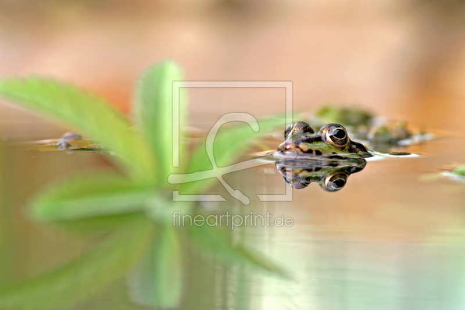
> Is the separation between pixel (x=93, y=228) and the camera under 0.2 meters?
yes
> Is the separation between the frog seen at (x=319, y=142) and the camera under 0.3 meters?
yes
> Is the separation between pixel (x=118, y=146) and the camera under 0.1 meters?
no
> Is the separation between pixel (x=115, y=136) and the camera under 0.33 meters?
yes
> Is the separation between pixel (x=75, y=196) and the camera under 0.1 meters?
no
